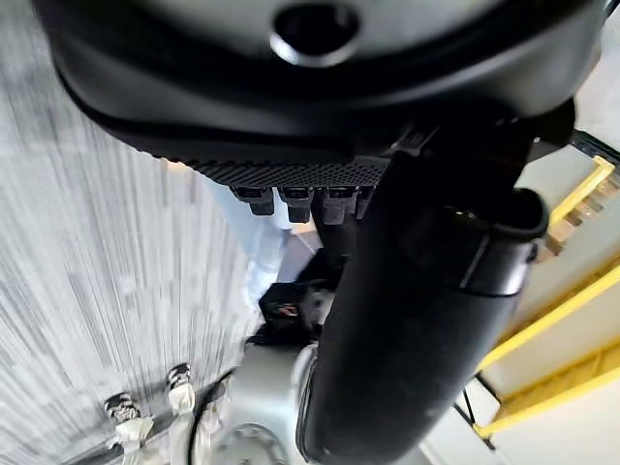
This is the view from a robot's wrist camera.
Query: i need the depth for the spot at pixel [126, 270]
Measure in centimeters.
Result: 78.8 cm.
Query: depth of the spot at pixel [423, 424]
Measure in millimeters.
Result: 75 mm.
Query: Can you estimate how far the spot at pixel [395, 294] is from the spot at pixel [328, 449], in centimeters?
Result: 5.4 cm.
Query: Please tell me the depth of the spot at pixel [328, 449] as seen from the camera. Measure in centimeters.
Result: 8.3 cm.
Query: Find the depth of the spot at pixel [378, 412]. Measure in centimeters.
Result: 7.4 cm.
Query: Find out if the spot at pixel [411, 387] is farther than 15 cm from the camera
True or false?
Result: False.
